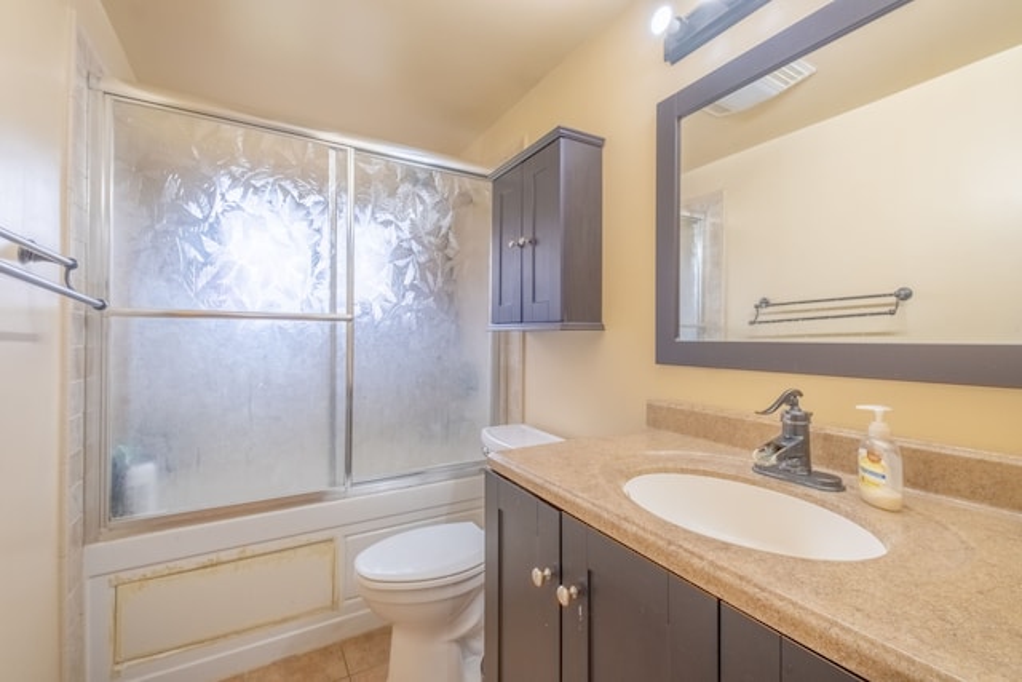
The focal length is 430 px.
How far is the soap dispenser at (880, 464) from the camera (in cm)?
69.2
